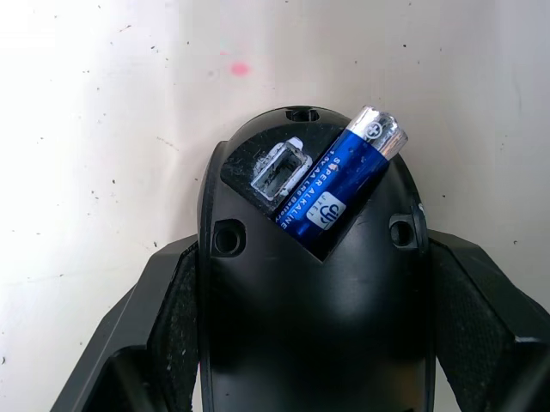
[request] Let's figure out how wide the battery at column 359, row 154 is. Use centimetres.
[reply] 1.2 cm
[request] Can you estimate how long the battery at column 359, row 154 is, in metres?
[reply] 0.036 m
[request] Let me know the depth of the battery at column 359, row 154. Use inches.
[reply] 3.1 in
